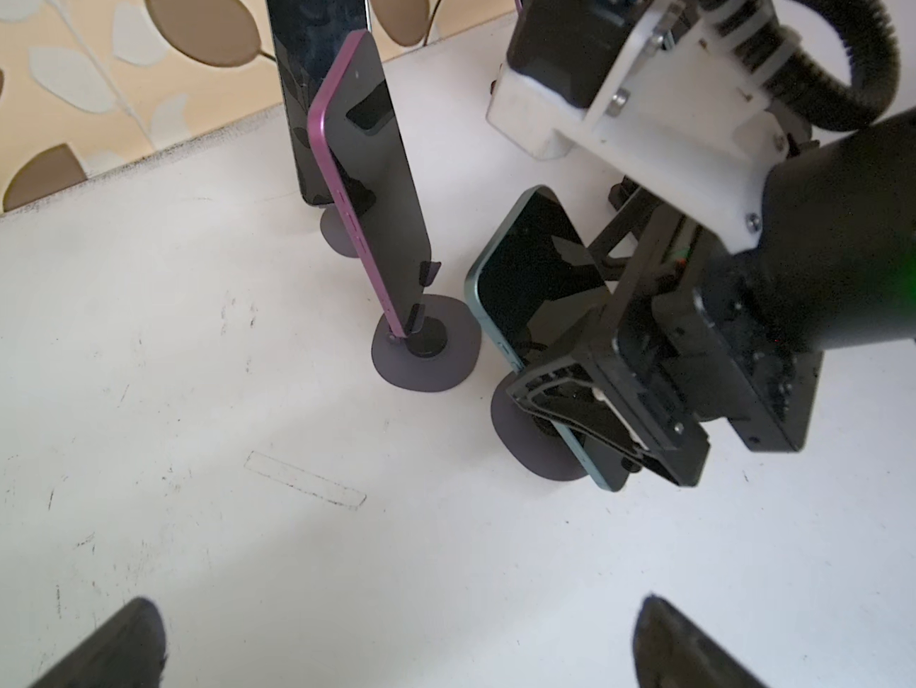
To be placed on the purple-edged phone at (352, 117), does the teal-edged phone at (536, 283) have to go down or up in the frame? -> up
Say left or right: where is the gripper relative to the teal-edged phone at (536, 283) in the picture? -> left
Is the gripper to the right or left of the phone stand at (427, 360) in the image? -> left
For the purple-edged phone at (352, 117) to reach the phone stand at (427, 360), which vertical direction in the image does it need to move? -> down
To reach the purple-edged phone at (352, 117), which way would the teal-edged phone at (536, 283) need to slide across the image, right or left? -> left
